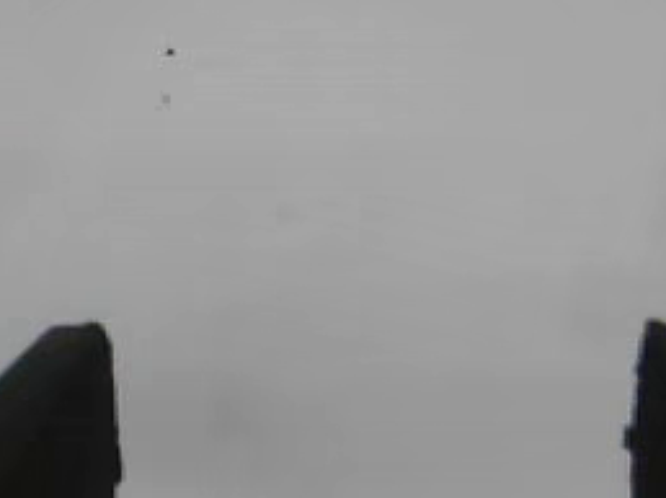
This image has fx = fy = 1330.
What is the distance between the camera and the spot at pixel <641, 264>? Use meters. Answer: 0.394 m
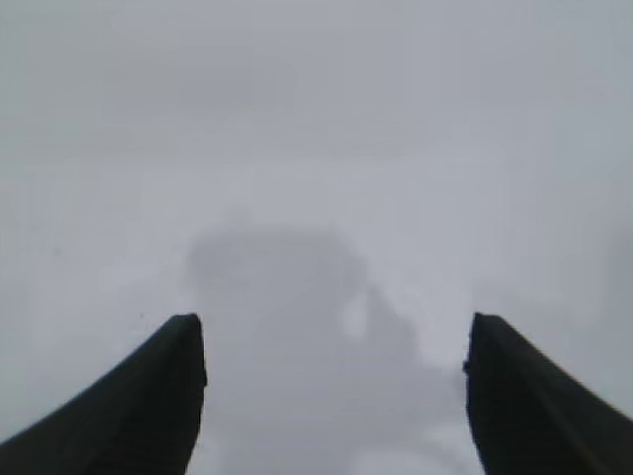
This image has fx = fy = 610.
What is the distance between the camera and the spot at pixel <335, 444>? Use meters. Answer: 0.325 m
